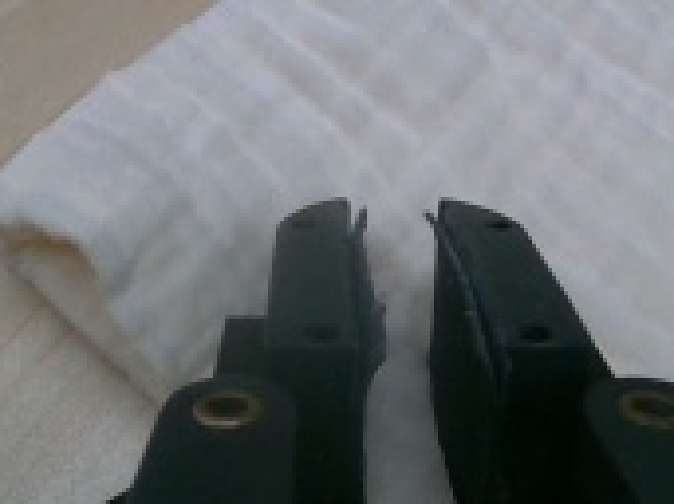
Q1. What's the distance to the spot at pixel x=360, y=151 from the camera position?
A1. 10.6 cm

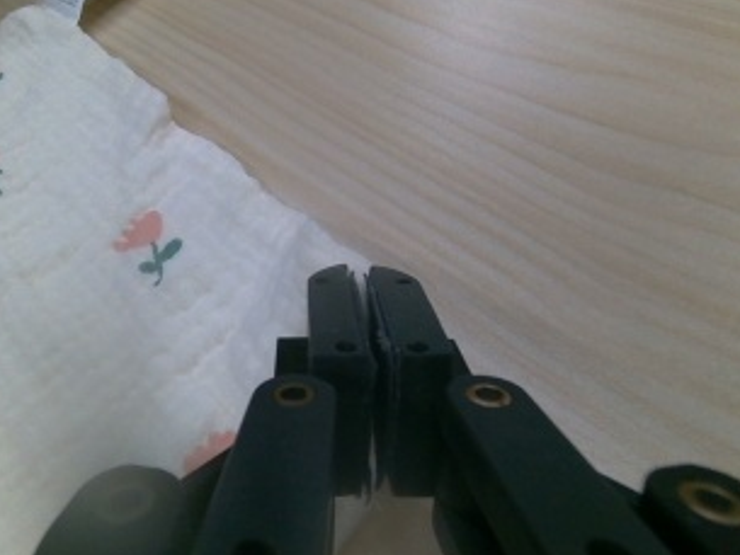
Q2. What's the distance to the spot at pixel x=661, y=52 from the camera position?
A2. 16.5 cm

